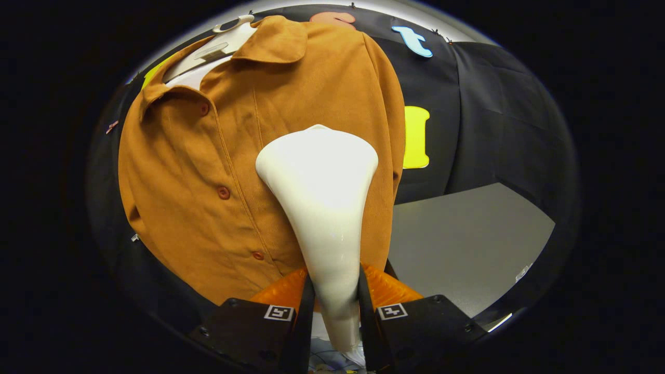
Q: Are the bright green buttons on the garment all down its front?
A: The buttons down the front are reddish-brown, not bright green.
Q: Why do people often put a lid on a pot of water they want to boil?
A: A lid keeps heat and steam in, so the water boils sooner.
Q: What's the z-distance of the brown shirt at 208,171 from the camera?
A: approximately 13.1 cm
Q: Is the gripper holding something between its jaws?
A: Yes, it is holding a smooth white object that flares out at the top.
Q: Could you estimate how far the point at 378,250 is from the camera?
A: approximately 19.2 cm
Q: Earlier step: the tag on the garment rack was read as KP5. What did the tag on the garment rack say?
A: The tag on the garment rack said KP5.
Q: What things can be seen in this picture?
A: There is a brown button-up garment on a hanger, a smooth white flared object, a black gripper with orange parts, a grey panel, dark cloth, and some colourful letter shapes.
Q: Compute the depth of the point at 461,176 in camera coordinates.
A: approximately 78.1 cm
